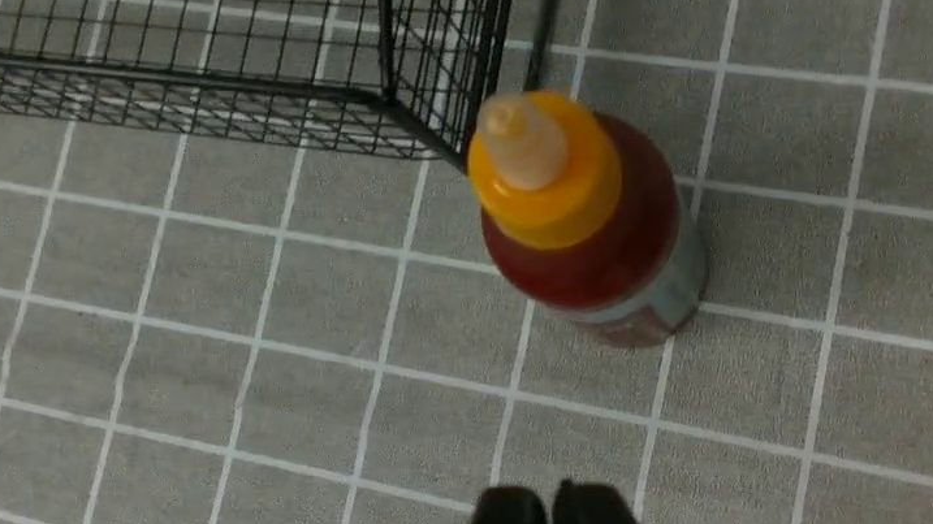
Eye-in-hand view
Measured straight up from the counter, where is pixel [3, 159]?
About 0.0 cm.
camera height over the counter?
About 37.9 cm.
